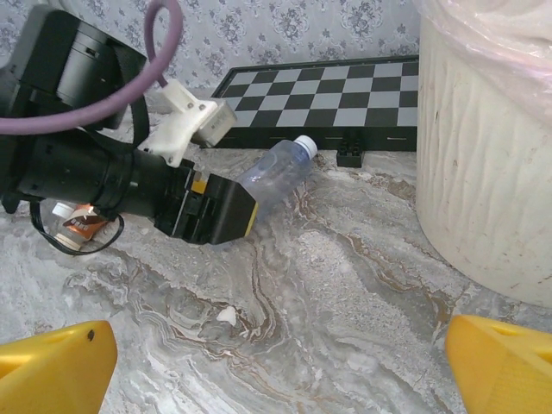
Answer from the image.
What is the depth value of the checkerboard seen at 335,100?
about 0.476 meters

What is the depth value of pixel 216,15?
about 0.587 meters

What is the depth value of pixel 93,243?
about 0.444 meters

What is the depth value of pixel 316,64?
about 0.559 meters

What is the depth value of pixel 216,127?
about 0.307 meters

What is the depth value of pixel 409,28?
about 0.494 meters

